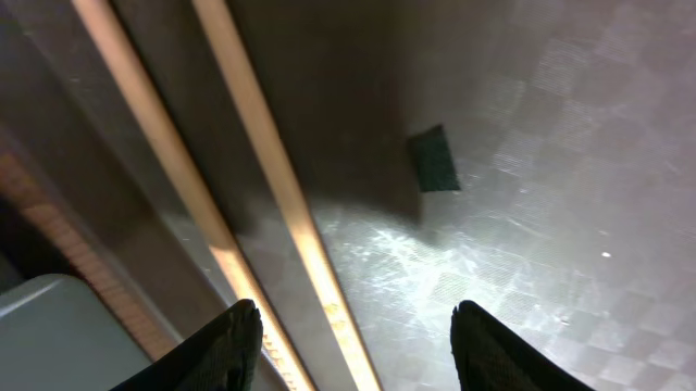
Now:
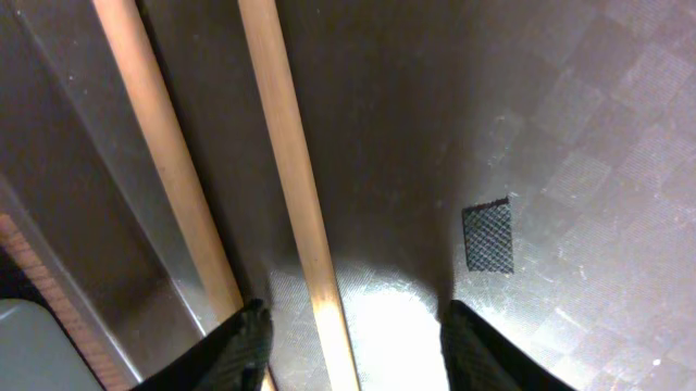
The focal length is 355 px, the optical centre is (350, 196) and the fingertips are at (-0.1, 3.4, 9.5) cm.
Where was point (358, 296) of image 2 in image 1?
[335, 229]
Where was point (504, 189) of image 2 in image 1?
[437, 117]
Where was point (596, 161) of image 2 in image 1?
[509, 79]
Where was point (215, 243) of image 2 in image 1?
[205, 195]
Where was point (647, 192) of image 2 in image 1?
[560, 100]
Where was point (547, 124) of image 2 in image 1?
[461, 54]
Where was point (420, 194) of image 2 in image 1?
[368, 133]
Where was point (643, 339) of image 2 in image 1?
[588, 235]
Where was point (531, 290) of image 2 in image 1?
[481, 204]
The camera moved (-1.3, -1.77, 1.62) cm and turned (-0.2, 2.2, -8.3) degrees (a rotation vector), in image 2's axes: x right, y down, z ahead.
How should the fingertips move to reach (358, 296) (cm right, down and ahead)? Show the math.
Same point in image 1: (335, 229)
Lens distortion: small
Corrected for the turn = (335, 229) rotated by (0.2, -2.2, 8.3) degrees = (317, 224)
Parallax in y = 224 − 296 = -72 px
Pixels from centre = 224 − 196 = 28 px
Depth = (focal length × move down − pixels from centre × move ahead) ÷ parallax = (355 × (-1.77) − 28 × 1.62) ÷ (-72) = (-628.35 − 45.36) ÷ (-72) = -673.71 ÷ (-72) = 9.4 cm
Right of the camera = (x − centre x) × depth ÷ focal length = (358 − 350) × 9.4 ÷ 355 = 0.2 cm
Down from the camera = (y − centre y) × depth ÷ focal length = (296 − 196) × 9.4 ÷ 355 = 2.6 cm
Offset = (right, down, depth) − fingertips = (0.2, 2.6, 9.4) − (-0.1, 3.4, 9.5) = (0.3, -0.8, -0.1) cm
Would the fingertips close on that exact spot? yes
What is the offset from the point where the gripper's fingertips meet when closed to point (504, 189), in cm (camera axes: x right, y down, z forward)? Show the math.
Same point in image 1: (437, 117)
Lens distortion: small
Corrected for the turn = (437, 117) rotated by (0.2, -2.2, 8.3) degrees = (433, 129)
Parallax in x = 433 − 504 = -71 px
Pixels from centre = 433 − 350 = 83 px
Depth = (focal length × move right − pixels from centre × move ahead) ÷ parallax = (355 × (-1.3) − 83 × 1.62) ÷ (-71) = (-461.5 − 134.46) ÷ (-71) = -595.96 ÷ (-71) = 8.4 cm
Right of the camera = (x − centre x) × depth ÷ focal length = (504 − 350) × 8.4 ÷ 355 = 3.6 cm
Down from the camera = (y − centre y) × depth ÷ focal length = (189 − 196) × 8.4 ÷ 355 = -0.2 cm
Offset = (right, down, depth) − fingertips = (3.6, -0.2, 8.4) − (-0.1, 3.4, 9.5) = (3.7, -3.6, -1.1) cm
Would the fingertips close on that exact spot? no
